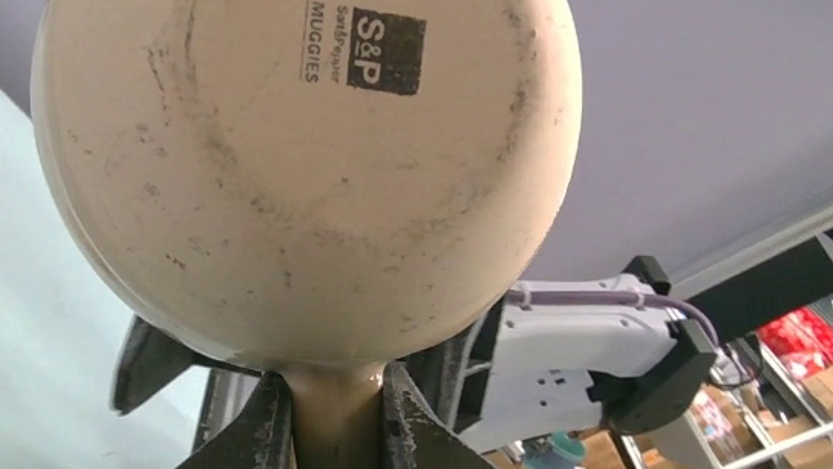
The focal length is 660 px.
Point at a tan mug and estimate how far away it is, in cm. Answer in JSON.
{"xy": [307, 78], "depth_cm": 8.4}
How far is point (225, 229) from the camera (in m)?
0.09
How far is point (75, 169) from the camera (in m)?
0.09
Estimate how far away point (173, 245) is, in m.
0.09
